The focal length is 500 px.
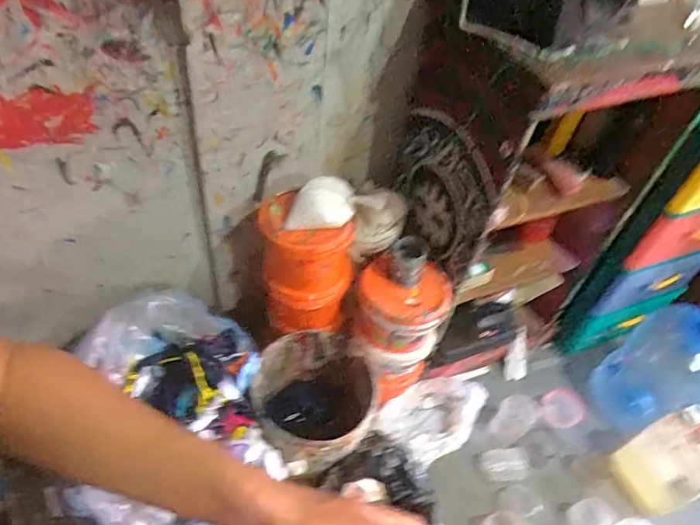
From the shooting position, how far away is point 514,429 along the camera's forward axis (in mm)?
1568

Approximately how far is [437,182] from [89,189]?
83.0 centimetres

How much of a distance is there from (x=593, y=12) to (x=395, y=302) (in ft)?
2.337

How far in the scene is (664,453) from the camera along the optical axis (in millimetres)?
1466

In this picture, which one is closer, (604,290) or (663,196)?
(663,196)

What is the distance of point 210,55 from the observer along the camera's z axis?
3.133ft

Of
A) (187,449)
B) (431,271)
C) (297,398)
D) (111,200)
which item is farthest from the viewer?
(297,398)

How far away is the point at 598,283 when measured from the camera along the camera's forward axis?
1585 millimetres

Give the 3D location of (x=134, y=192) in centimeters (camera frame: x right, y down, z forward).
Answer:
(-51.2, -16.5, 115.1)

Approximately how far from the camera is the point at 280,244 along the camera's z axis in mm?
1108

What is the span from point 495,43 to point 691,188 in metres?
0.640

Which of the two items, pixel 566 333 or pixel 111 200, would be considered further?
pixel 566 333

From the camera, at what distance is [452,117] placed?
1201mm

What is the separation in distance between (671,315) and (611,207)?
0.461 m

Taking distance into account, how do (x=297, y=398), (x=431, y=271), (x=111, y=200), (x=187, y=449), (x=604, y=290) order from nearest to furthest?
(x=187, y=449) < (x=111, y=200) < (x=431, y=271) < (x=297, y=398) < (x=604, y=290)

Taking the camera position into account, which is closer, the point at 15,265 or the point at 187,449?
the point at 187,449

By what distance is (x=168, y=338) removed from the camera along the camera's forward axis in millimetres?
1278

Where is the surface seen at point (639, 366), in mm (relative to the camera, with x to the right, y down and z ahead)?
(848, 308, 1580)

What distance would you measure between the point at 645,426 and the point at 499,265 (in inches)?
23.75

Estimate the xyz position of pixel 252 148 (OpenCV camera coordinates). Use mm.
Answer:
(-230, -268, 1169)

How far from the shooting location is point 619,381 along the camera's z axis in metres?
1.585

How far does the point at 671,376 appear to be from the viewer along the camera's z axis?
60.50 inches

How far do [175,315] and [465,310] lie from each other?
32.65 inches
